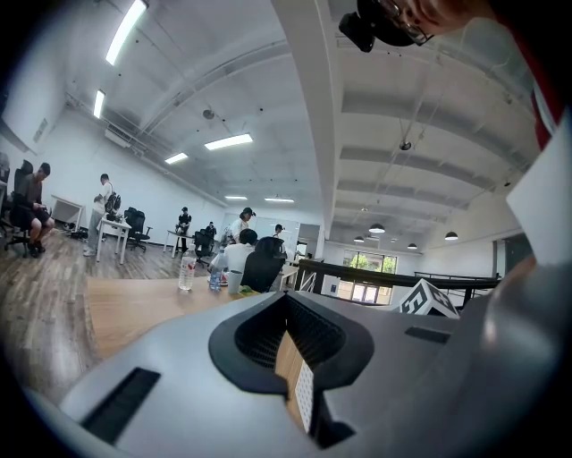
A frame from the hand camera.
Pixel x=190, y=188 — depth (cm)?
499.5 cm.
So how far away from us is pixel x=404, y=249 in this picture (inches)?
205.7 in.
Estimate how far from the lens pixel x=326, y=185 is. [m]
2.020 m.
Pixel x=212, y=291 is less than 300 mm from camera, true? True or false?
False.
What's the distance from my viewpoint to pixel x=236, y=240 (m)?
2.203 m.
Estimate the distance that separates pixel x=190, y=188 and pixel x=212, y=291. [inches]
235.6 in.
